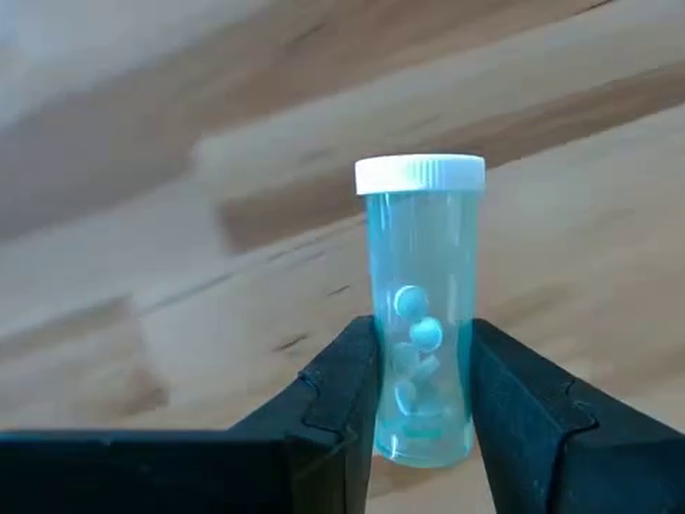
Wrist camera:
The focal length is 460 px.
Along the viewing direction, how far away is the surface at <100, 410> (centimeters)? 18.2
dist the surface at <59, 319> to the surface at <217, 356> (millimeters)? 60
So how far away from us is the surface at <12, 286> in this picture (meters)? 0.182
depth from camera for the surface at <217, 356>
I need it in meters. 0.178
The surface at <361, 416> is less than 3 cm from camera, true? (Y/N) N
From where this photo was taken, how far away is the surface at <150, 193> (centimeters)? 17.6
